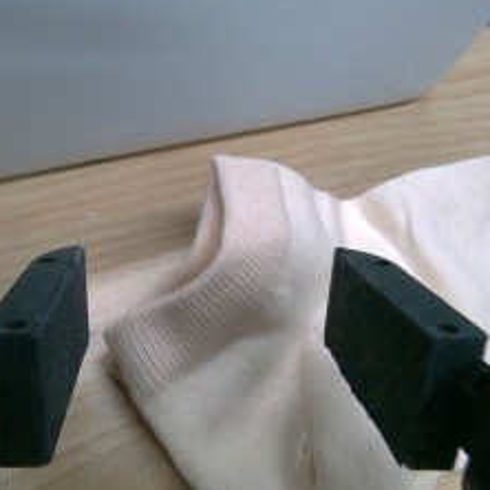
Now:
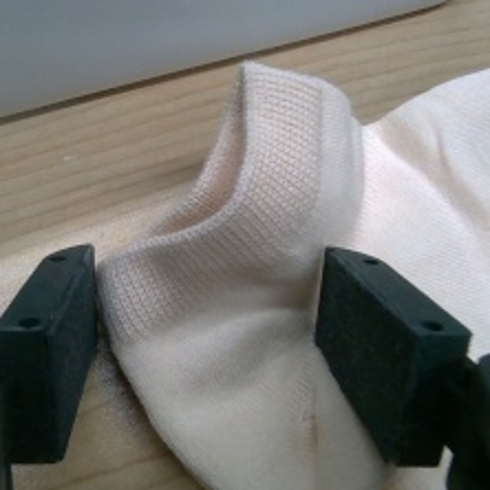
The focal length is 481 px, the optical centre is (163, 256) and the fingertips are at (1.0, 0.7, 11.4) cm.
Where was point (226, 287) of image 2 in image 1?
[227, 331]
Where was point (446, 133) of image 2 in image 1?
[414, 213]
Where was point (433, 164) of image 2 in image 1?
[402, 237]
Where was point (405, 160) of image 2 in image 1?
[378, 231]
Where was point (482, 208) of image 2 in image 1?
[439, 278]
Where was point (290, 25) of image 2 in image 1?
[286, 110]
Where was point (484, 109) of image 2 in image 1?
[444, 197]
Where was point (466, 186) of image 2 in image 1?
[428, 259]
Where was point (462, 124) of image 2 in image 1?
[427, 207]
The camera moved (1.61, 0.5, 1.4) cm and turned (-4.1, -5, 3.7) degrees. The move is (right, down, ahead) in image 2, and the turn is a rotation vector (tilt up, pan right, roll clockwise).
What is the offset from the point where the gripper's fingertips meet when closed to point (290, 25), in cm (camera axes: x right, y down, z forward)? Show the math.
Match in image 1: (286, 110)
Lens distortion: small
With the camera's turn undone = (286, 110) rotated by (4.1, 5, -3.7) degrees = (324, 58)
Disparity in x = 324 − 290 = 34 px
Pixels from centre = 324 − 163 = 161 px
Depth = (focal length × move right − pixels from centre × move ahead) ÷ disparity = (481 × 1.61 − 161 × 1.4) ÷ 34 = (774.41 − 225.4) ÷ 34 = 549.01 ÷ 34 = 16.1 cm
Right of the camera = (x − centre x) × depth ÷ focal length = (290 − 163) × 16.1 ÷ 481 = 4.3 cm
Down from the camera = (y − centre y) × depth ÷ focal length = (25 − 256) × 16.1 ÷ 481 = -7.7 cm
Offset = (right, down, depth) − fingertips = (4.3, -7.7, 16.1) − (1.0, 0.7, 11.4) = (3.3, -8.4, 4.7) cm
Between the fingers? no
